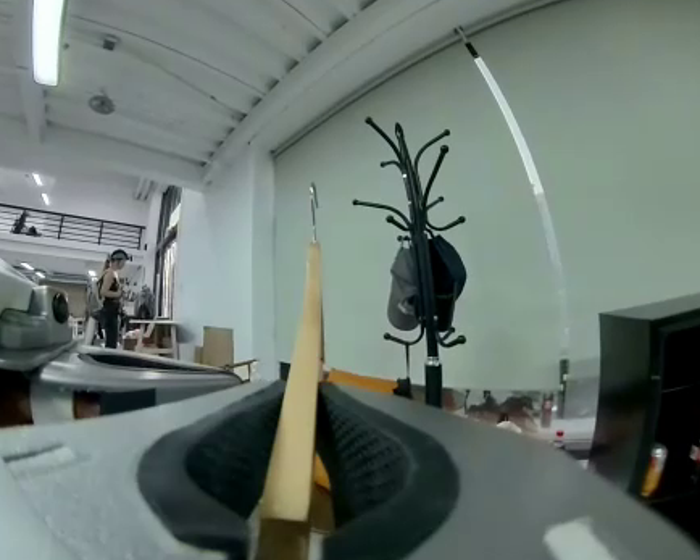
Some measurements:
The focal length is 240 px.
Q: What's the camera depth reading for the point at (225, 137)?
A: 2.052 meters
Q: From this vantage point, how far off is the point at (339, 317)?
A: 1.477 meters
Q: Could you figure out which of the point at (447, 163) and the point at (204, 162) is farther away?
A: the point at (204, 162)
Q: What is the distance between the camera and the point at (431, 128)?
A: 1.167 meters
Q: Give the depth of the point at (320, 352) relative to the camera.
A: 0.120 meters
